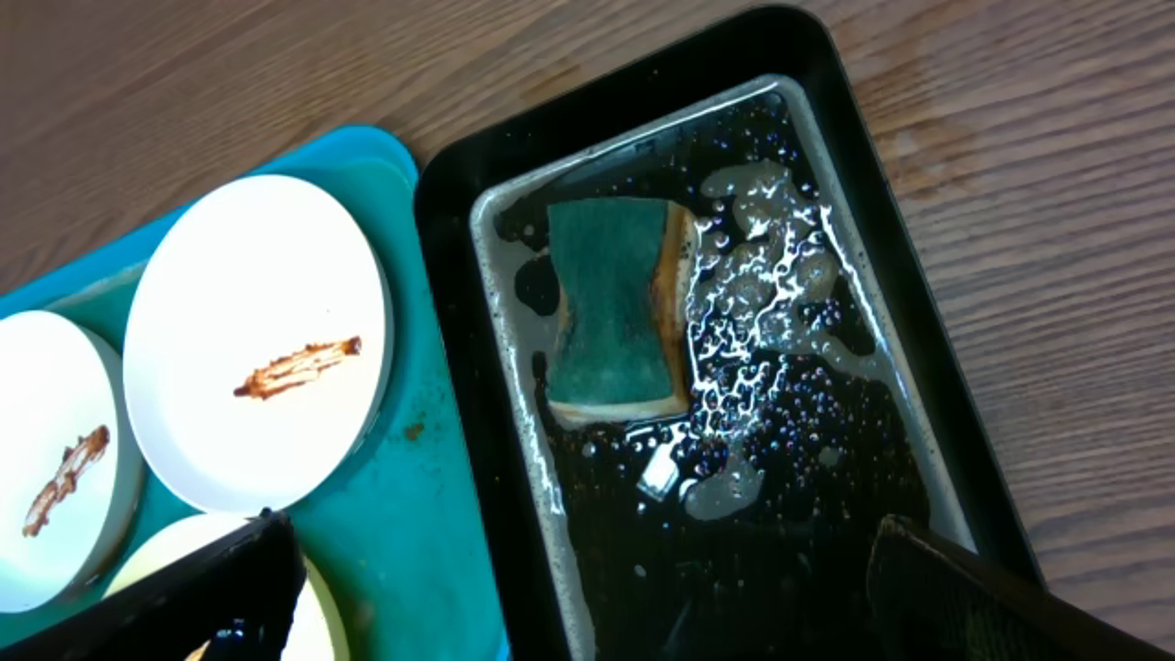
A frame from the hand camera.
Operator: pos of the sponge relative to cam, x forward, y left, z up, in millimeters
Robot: 245, -15, 7
